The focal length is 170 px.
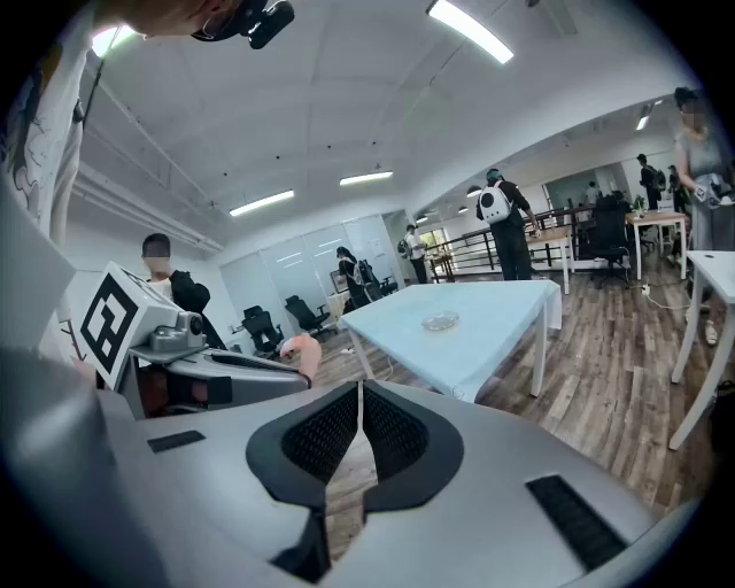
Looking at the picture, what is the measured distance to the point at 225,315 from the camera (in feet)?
10.774

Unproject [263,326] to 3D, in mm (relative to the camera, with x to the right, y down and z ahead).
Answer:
(-1722, 531, 2655)

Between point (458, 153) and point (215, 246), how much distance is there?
5.489 m

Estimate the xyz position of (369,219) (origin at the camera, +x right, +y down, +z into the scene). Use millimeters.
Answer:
(91, -1969, 4304)

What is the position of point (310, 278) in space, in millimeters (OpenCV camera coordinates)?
(-1303, -397, 3980)

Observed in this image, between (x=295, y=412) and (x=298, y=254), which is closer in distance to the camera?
(x=295, y=412)

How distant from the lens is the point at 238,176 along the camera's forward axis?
2480mm

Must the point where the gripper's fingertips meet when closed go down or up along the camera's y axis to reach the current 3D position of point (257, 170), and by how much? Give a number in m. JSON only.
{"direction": "up", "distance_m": 2.466}

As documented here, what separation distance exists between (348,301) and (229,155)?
340.7 centimetres

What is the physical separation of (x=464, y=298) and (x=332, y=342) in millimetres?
2612

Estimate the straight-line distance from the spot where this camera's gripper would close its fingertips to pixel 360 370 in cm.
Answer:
198.7

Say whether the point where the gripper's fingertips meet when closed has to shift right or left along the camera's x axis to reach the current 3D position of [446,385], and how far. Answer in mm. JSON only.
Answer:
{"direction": "right", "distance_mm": 207}

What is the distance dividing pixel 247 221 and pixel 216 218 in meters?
0.781

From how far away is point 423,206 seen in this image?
13.507ft

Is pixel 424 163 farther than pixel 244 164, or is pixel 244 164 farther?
pixel 424 163

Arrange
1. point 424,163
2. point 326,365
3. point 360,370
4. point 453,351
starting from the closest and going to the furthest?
point 453,351, point 360,370, point 326,365, point 424,163

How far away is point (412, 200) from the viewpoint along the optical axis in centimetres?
433.6

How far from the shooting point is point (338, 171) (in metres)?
3.619

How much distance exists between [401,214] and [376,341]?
478.0cm

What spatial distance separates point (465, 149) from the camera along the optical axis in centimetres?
238.5

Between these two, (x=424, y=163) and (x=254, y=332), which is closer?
(x=254, y=332)

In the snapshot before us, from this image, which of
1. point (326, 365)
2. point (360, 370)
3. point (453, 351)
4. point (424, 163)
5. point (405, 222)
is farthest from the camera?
point (405, 222)

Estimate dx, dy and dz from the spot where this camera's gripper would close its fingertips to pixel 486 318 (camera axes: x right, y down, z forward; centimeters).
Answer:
(46.3, 3.6, 46.9)

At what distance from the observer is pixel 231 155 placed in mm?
1983

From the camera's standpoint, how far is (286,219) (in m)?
3.806

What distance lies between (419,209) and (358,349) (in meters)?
4.269

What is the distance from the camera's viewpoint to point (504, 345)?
1.367 feet
